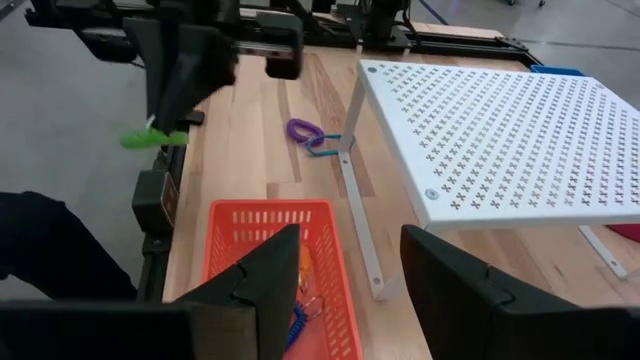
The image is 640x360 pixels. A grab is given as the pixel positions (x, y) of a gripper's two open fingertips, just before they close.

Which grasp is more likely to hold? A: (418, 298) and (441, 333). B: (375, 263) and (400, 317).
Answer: B

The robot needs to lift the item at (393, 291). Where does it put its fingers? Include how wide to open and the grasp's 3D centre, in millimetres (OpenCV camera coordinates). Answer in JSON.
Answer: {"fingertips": [[380, 274], [396, 304]], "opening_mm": 33, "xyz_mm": [67, 105, 318]}

